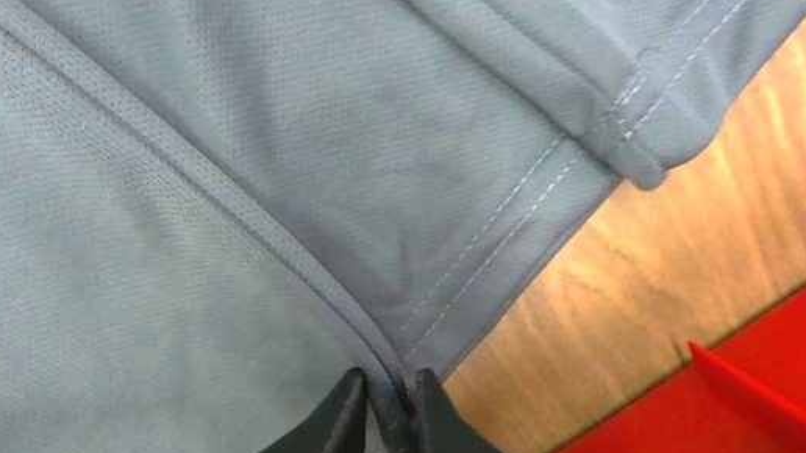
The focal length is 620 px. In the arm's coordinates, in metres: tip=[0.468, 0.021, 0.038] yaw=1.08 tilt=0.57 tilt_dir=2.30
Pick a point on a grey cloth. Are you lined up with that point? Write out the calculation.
Grey cloth: pixel (230, 164)
Going straight down, the gripper lands at: (378, 358)
Gap right in the image ~ -0.033 m
Gap up in the image ~ 0.051 m
Image right, in the arm's axes = (cos(yaw), sin(yaw)) = (cos(1.08), sin(1.08)) = (0.471, 0.882)
Image up, in the arm's axes = (-sin(yaw), cos(yaw)) = (-0.882, 0.471)
Move = gap right * image right + gap up * image up = -0.033 * (0.471, 0.882) + 0.051 * (-0.882, 0.471) = (-0.061, -0.005) m
Target = tip + move = (0.468, 0.021) + (-0.061, -0.005) = (0.407, 0.016) m
Length of the move = sqrt((-0.061)**2 + (-0.005)**2) = 0.061 m
Lined up (within 0.02 m)? 0.061 >= 0.02, so no
